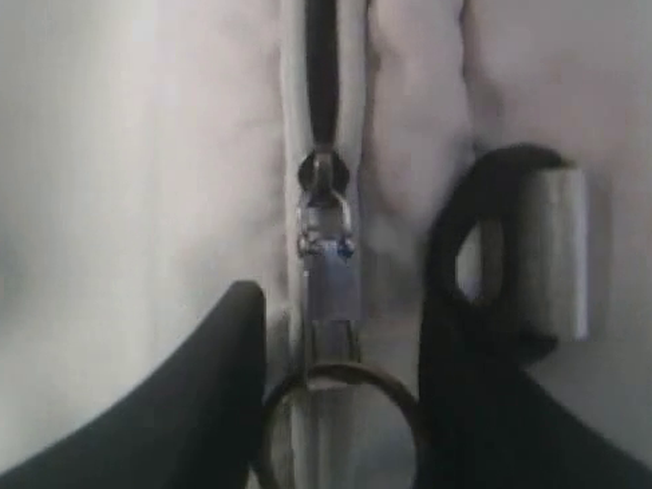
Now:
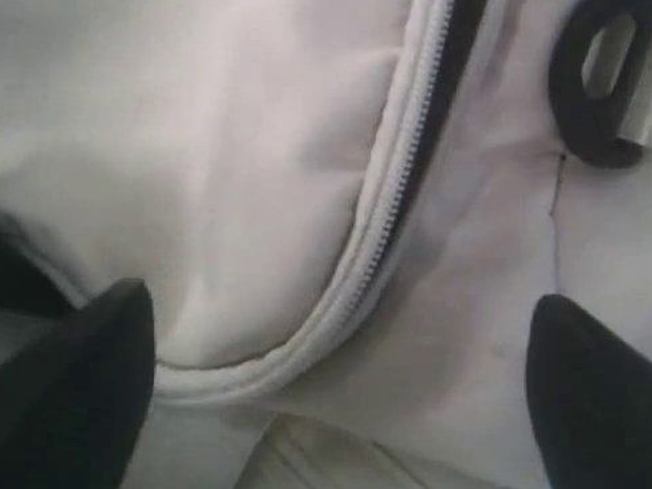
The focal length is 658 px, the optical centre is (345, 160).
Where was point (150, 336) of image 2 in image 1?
on the gripper
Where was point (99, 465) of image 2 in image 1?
on the gripper
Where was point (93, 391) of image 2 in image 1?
on the gripper
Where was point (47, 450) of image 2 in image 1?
on the gripper
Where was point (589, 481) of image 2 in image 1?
on the gripper
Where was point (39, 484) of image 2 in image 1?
on the gripper
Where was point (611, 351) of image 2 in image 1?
on the gripper
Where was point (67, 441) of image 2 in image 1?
on the gripper
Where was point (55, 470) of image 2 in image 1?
on the gripper
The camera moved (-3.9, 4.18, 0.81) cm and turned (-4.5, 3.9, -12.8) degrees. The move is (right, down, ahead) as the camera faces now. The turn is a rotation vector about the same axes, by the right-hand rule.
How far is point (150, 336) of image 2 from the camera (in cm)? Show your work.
Same point in image 1: it moves with the camera, so can't triangulate
Depth ≈ 11.6 cm
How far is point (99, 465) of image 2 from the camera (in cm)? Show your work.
Same point in image 1: it moves with the camera, so can't triangulate
Depth ≈ 9.7 cm
